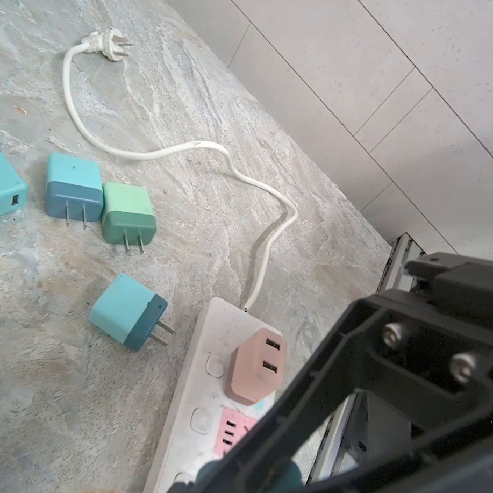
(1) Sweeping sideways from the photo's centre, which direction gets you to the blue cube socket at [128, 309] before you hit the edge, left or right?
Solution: left
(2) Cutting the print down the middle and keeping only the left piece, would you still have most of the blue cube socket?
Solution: yes
